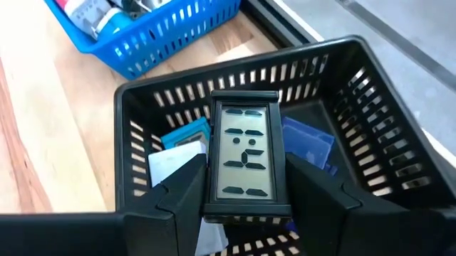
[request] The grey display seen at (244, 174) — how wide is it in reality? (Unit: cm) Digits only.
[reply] 2.2
